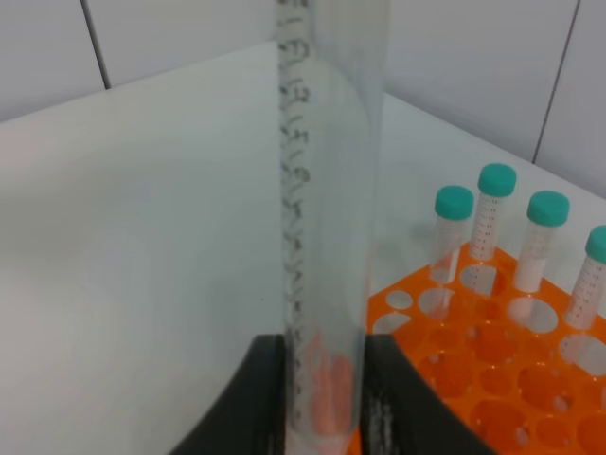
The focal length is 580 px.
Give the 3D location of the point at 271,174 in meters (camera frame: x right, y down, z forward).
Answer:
(-0.033, -0.051, 0.552)

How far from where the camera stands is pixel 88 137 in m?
0.605

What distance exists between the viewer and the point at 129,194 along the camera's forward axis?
529 mm

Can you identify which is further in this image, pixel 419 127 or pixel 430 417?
pixel 419 127

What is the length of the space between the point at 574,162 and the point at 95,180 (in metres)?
0.450

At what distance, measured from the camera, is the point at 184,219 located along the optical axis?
1.642 ft

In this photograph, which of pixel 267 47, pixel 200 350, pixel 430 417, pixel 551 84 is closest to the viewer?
pixel 430 417

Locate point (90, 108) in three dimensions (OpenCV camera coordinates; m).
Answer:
(-0.241, -0.135, 0.654)

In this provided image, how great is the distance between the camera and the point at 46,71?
0.654 meters

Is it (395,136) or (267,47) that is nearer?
(395,136)

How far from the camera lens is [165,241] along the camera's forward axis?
479 mm

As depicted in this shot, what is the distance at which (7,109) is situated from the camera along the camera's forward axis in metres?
0.651

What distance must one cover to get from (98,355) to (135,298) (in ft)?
0.178

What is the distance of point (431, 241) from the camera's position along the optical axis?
47.7cm

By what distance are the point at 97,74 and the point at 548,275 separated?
0.543m

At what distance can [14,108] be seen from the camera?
65.5 cm

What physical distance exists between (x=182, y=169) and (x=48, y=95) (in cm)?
22.9
